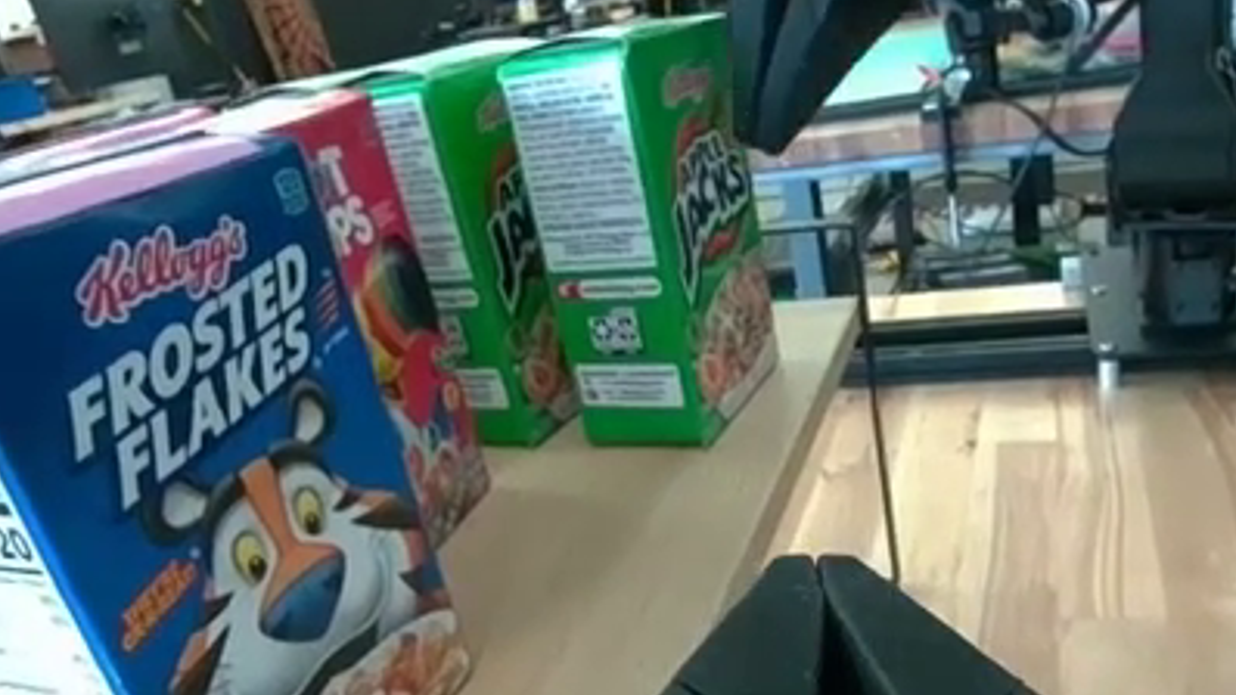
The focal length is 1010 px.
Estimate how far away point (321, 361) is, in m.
0.183
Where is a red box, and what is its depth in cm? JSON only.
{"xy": [324, 122], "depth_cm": 24.6}
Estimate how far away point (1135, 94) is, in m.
0.578
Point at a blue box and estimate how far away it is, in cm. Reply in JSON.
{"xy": [66, 358], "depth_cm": 14.1}
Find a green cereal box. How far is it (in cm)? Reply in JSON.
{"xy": [619, 94], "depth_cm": 26.7}
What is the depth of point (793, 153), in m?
1.747
